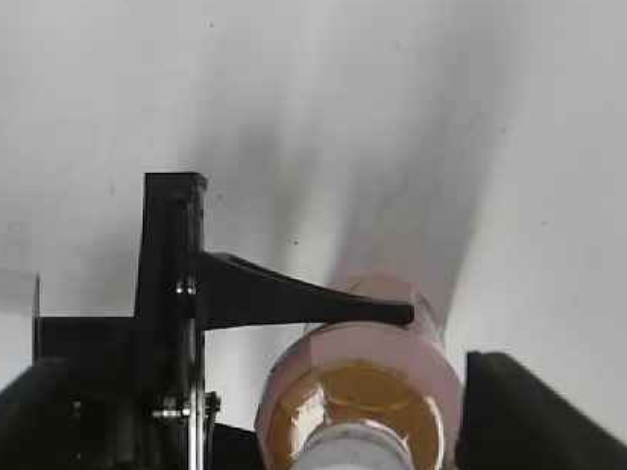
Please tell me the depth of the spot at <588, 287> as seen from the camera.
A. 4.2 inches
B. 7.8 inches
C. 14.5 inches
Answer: C.
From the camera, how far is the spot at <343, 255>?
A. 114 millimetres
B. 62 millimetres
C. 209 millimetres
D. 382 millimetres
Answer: D.
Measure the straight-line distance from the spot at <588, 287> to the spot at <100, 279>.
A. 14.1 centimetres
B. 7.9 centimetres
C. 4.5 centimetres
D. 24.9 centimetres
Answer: D.
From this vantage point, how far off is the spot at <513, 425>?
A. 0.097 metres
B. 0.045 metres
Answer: A.
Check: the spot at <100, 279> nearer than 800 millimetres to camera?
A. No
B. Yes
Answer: B.
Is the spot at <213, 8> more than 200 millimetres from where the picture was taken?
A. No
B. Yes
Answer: B.
